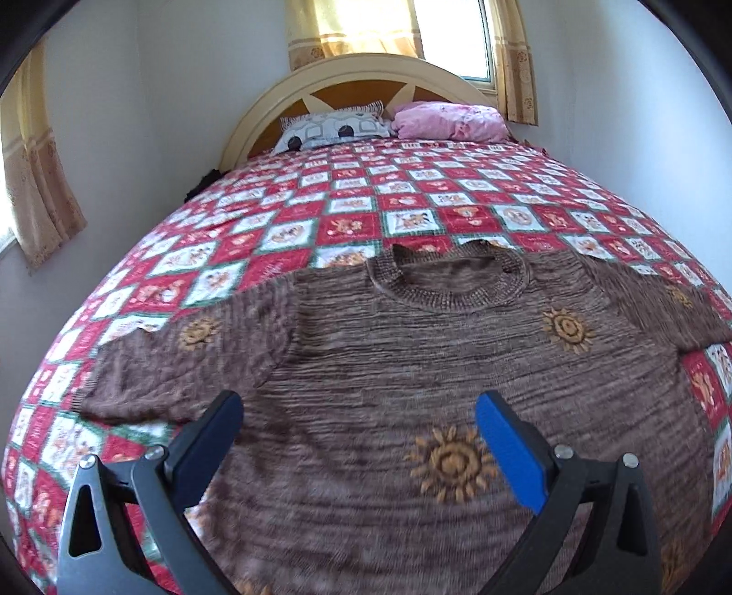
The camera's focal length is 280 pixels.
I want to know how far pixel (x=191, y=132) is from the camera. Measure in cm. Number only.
135.7
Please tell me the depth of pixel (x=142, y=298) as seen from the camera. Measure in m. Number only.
0.361
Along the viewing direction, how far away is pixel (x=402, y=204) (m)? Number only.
0.460
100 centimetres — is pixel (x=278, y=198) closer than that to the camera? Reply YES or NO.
YES
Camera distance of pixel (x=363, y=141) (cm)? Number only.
115.5
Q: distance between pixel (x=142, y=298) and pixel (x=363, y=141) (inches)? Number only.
46.4
